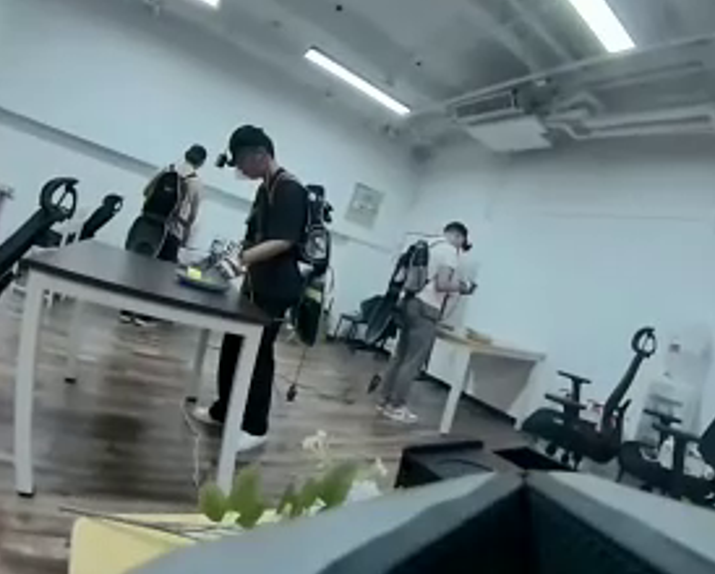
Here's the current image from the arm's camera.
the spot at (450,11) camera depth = 307.3cm.
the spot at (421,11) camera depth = 323.1cm.
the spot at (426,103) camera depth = 421.5cm.
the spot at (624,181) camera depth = 280.0cm.
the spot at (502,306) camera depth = 370.8cm.
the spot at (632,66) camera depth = 247.8cm.
